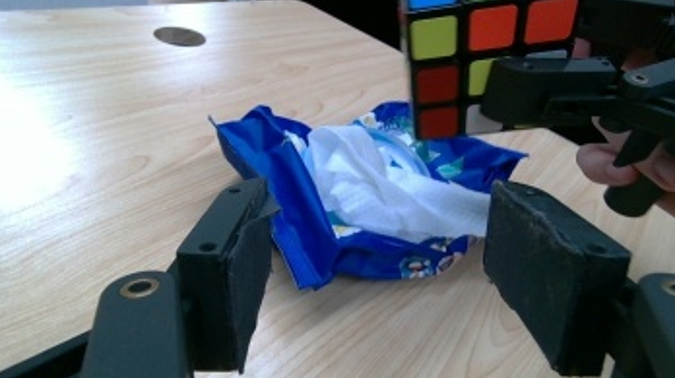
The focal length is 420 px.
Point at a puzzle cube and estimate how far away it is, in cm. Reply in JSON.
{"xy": [482, 16], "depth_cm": 14.5}
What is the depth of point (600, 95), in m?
0.147
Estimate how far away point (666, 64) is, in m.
0.147
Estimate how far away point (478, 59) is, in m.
0.155
